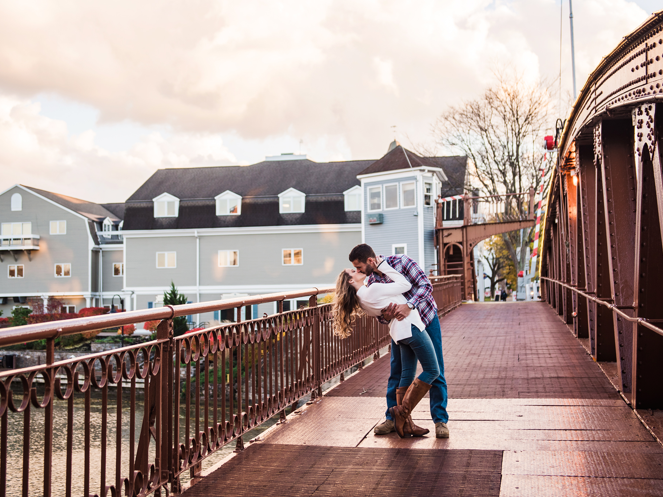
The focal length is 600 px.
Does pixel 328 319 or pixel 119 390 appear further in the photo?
pixel 328 319

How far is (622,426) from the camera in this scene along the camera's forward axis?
493 cm

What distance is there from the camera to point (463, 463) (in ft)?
13.8

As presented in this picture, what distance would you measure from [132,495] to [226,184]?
126 ft

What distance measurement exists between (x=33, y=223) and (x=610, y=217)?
44421mm

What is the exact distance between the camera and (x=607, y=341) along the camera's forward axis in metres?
7.94

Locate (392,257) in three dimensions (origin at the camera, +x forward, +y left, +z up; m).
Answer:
(4.97, -0.51, -0.07)

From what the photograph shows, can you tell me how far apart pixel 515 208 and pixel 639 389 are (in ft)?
96.0

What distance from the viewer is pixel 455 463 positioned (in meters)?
4.21

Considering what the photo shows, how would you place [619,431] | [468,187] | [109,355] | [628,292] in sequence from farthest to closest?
[468,187] → [628,292] → [619,431] → [109,355]

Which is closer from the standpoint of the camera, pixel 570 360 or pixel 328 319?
pixel 328 319

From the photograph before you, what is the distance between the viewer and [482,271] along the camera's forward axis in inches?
1912

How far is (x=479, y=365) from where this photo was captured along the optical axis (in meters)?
8.44

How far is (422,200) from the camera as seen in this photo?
103 feet

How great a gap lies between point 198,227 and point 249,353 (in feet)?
111

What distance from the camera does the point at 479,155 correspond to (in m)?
33.2

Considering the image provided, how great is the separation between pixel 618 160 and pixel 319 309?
11.1 feet

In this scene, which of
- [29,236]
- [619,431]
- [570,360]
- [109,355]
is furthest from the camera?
[29,236]

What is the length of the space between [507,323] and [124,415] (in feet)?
40.5

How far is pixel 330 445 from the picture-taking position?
4758 mm

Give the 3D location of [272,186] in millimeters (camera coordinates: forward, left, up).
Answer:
(39625, 3881, 4097)

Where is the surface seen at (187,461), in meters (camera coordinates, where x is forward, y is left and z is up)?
(3.89, 0.94, -1.38)
